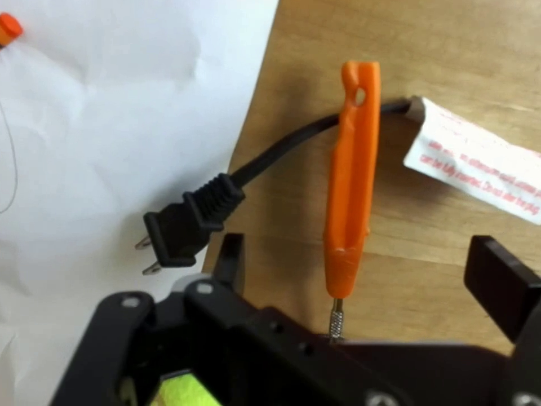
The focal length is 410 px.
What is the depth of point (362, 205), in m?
0.162
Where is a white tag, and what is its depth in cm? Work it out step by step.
Position in the image: (484, 160)
Endpoints: (469, 194), (496, 135)
Span in the image = sqrt((496 - 469)^2 + (194 - 135)^2) = 65 px
True span ≈ 2.5 cm
Distance from the camera = focal length * true span / span in the image = 410 * 2.5 / 65 = 15.8 cm
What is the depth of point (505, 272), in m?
0.132
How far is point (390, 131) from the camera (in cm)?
17.5
